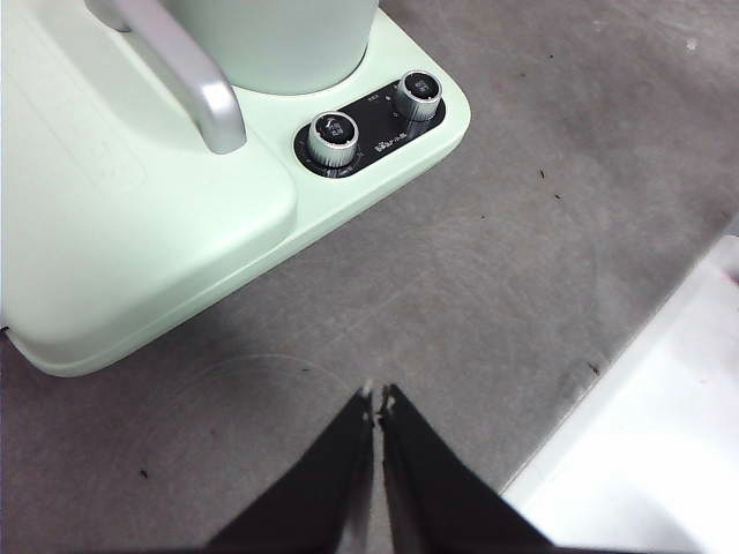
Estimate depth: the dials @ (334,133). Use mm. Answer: 352
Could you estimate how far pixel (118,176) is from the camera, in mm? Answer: 290
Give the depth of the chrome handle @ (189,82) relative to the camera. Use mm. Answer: 282
